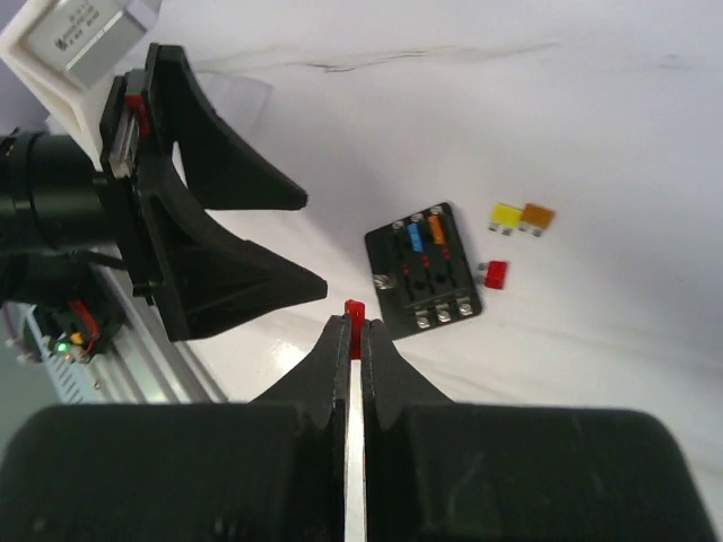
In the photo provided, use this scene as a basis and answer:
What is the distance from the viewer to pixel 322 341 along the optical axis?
0.382 feet

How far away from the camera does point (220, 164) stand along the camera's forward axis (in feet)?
0.901

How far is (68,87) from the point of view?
0.514 feet

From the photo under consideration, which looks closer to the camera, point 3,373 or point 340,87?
point 340,87

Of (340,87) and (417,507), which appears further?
(340,87)

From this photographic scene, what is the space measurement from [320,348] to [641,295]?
0.750 ft

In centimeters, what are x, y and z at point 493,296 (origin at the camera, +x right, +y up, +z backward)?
(8.6, -1.5, -29.6)

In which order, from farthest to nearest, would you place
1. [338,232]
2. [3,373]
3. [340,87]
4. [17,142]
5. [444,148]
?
[3,373] > [340,87] > [338,232] > [444,148] > [17,142]

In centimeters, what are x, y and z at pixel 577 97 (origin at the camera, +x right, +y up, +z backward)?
(14.5, 12.0, -29.8)

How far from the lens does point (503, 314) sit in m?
0.291

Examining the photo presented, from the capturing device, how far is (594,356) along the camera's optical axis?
0.863 feet

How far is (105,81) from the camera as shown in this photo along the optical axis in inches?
6.88

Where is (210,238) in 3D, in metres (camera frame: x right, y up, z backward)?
(-0.066, 0.015, -0.190)

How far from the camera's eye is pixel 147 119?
0.199 meters

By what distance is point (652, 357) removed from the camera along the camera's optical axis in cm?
25.0

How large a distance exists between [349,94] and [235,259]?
0.792 ft

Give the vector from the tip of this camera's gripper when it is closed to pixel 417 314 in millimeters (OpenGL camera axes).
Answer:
(42, -10, -159)

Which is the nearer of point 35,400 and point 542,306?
point 542,306

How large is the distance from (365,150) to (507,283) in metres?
0.160

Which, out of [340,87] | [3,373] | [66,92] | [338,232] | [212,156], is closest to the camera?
[66,92]

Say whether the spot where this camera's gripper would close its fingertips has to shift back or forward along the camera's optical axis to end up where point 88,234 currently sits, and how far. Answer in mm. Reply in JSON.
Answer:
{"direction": "forward", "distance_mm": 60}

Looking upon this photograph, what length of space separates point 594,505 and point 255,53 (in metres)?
0.503

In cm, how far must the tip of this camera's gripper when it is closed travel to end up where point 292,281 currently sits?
8.8

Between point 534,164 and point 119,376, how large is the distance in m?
0.422

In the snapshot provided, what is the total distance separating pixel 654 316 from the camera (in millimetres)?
254

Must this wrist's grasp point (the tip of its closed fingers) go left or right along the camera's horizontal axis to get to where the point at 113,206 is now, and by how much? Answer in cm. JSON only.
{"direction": "left", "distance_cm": 10.1}

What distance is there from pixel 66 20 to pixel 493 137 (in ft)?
0.850
